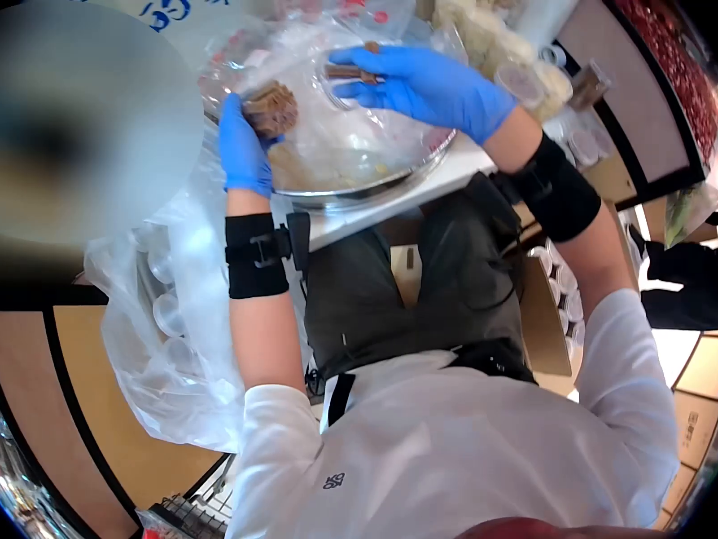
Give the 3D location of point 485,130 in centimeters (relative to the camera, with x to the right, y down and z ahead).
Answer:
(11.5, -12.4, 20.6)

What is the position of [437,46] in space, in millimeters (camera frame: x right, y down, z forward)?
(114, -310, 280)

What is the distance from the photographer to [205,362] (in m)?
0.295

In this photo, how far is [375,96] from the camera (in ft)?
0.786

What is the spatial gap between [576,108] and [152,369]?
0.926m

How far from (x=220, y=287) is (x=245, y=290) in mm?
60

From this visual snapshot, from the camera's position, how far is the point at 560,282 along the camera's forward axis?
514 millimetres

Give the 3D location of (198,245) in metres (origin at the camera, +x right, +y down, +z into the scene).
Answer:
(-0.211, -0.031, 0.320)

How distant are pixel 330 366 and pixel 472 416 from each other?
1.016ft

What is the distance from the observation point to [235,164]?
10.78 inches

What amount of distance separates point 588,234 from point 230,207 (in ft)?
1.281

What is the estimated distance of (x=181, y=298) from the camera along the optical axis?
0.994 feet

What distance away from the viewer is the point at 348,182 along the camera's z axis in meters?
0.408

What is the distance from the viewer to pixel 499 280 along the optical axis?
463 millimetres

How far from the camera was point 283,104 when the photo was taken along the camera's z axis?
0.275 meters

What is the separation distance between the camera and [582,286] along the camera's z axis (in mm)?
244

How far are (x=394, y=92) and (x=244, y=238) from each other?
23.1 centimetres
